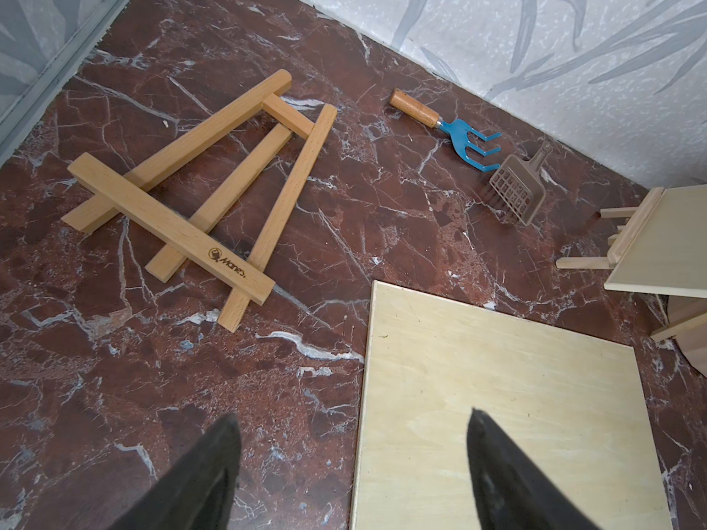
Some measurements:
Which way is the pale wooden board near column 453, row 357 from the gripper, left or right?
right
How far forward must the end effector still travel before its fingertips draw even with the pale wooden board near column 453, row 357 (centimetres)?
21.5 cm
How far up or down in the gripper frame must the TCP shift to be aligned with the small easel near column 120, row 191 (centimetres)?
up by 1.4 cm
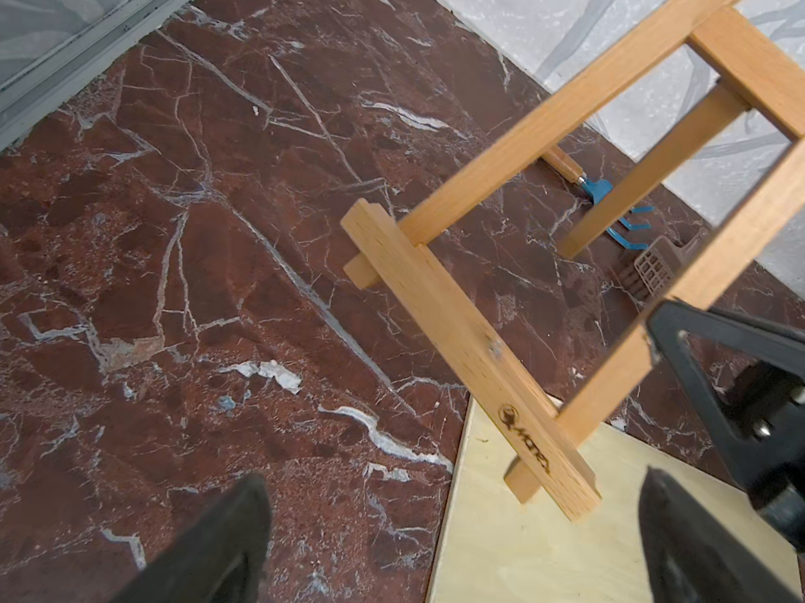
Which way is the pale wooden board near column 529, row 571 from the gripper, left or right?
right
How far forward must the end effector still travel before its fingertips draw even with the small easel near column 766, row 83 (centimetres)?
13.8 cm
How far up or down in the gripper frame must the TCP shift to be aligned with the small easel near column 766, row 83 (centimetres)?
up by 6.3 cm
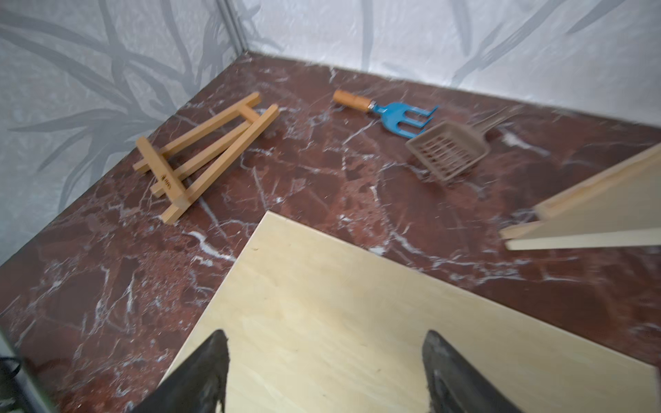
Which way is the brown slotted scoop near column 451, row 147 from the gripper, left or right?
right
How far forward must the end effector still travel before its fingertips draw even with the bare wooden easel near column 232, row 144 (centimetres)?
36.2 cm
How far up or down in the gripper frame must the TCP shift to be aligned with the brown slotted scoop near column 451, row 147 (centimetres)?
up by 0.1 cm
